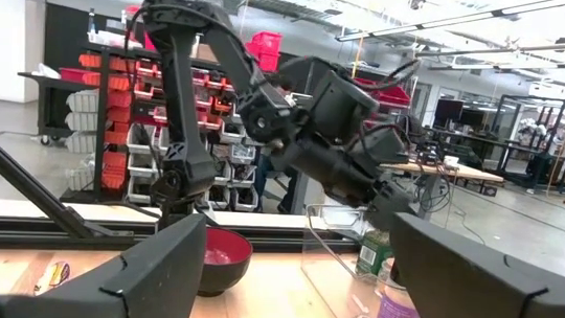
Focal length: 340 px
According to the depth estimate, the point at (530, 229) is 3.92 m from the camera.
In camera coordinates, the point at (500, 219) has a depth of 4.13 m.
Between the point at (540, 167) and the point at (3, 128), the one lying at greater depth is the point at (540, 167).
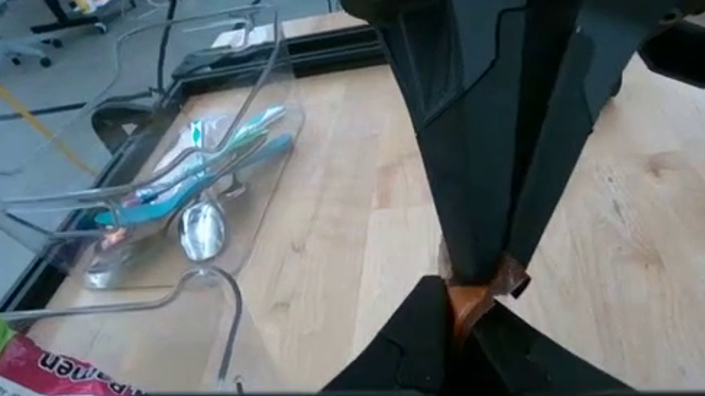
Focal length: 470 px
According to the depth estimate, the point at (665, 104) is 0.36 m from the camera.
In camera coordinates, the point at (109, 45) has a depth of 3.46 m.
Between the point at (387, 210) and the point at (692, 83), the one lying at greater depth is the point at (387, 210).
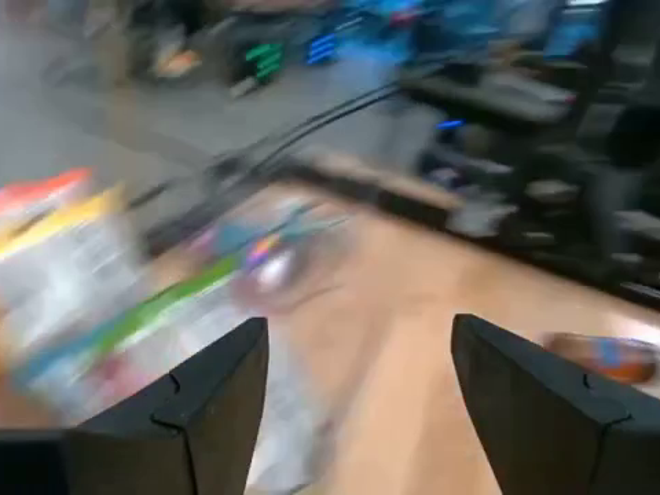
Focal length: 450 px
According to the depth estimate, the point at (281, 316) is 0.43 m from the camera.
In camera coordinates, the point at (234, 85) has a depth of 4.42 m.
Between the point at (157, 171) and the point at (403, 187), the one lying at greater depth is the point at (157, 171).
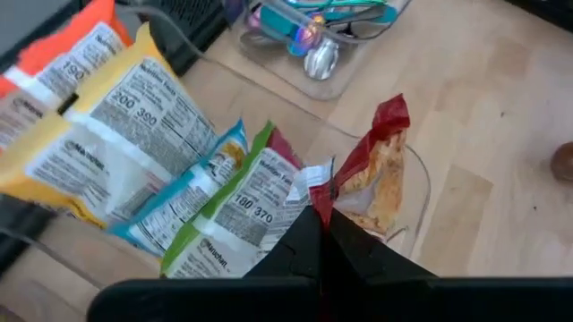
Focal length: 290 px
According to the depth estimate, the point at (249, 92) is 0.31 m from the camera.
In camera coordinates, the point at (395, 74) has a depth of 0.34 m.
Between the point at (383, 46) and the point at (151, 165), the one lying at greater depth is the point at (383, 46).
